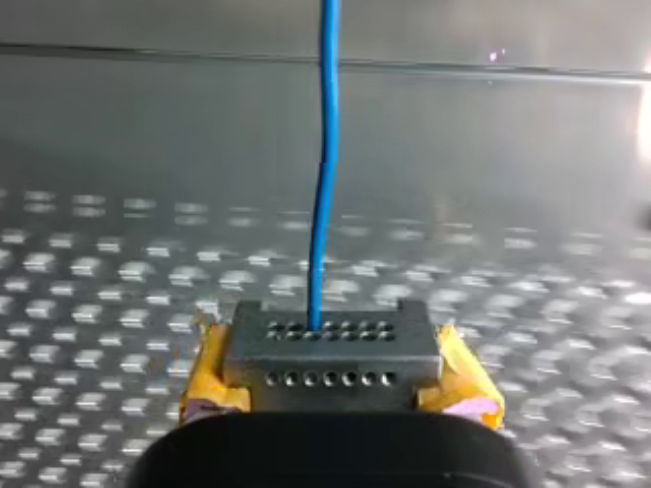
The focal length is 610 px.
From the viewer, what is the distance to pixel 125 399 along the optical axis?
0.839 feet

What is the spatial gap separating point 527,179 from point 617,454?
11.3 centimetres

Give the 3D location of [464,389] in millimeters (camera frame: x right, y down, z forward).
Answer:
(26, 27, 115)

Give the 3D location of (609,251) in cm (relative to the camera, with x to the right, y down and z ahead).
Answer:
(9.7, 0.3, 21.2)

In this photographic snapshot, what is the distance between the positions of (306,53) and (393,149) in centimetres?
4.4

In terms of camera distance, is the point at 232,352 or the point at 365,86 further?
the point at 365,86

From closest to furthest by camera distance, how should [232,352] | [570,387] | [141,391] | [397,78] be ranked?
[232,352] → [397,78] → [570,387] → [141,391]

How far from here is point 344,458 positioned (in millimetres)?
76

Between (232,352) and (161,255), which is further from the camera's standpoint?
(161,255)

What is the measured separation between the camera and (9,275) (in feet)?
0.81

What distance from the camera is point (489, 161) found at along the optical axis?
20.9cm

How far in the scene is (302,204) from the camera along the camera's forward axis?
222 millimetres

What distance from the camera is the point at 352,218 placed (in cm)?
22.1

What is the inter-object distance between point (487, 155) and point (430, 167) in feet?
0.06

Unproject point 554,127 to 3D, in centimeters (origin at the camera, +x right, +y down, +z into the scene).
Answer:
(7.5, -3.8, 20.3)

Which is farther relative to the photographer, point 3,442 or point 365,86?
point 3,442

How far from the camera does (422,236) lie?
0.22 m

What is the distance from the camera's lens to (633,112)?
199 mm

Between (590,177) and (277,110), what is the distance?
0.354 feet

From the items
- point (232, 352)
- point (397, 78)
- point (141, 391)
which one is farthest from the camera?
point (141, 391)

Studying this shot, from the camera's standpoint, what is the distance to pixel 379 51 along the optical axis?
0.670ft

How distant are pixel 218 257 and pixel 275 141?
50 millimetres

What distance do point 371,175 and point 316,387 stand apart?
4.45 inches
